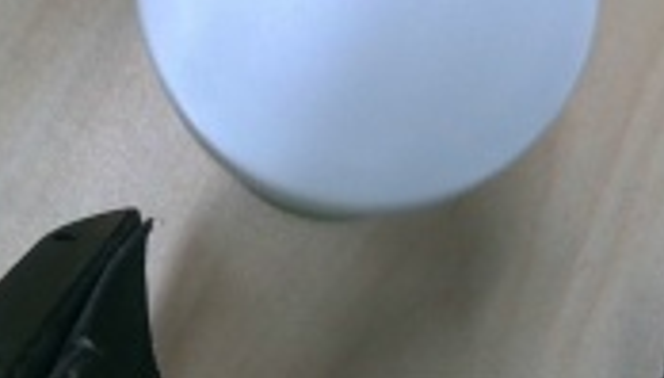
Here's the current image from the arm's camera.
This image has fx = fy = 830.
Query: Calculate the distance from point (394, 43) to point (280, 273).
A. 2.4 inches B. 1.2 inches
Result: A
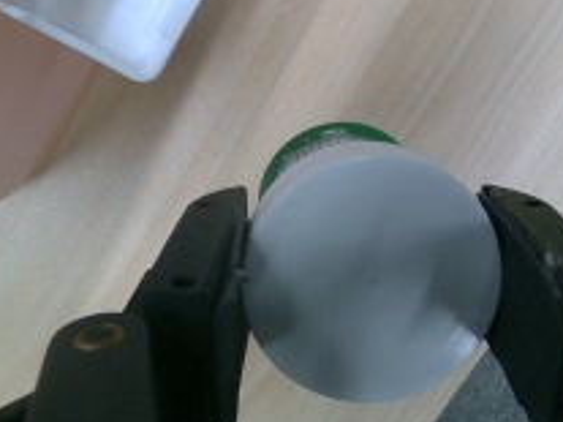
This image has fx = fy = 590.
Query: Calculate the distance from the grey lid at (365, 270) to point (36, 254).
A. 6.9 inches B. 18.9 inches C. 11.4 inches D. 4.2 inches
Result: A
